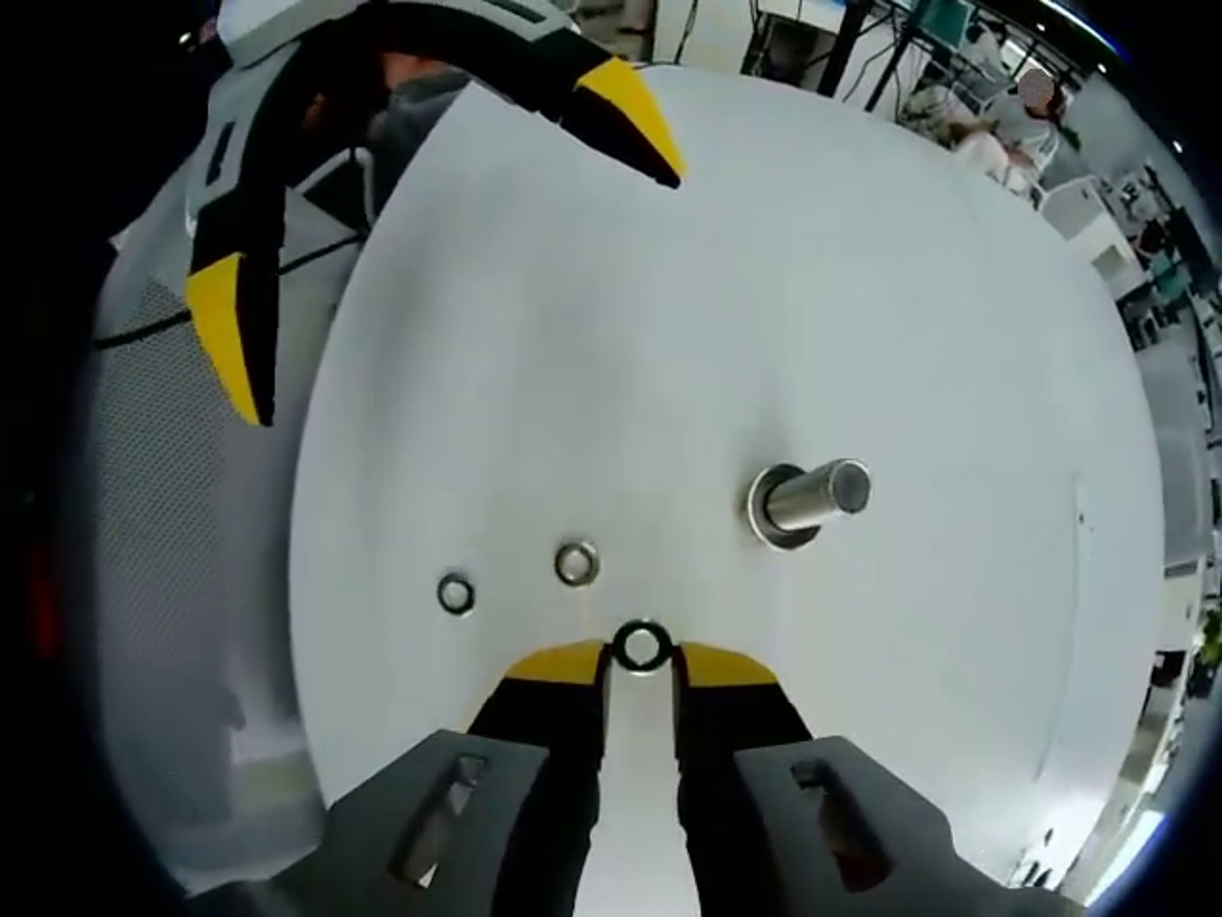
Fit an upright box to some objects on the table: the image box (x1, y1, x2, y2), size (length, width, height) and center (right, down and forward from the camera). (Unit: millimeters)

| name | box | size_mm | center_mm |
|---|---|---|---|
| metal peg with base | [747, 458, 873, 550] | [34, 26, 65] | [68, 17, 138] |

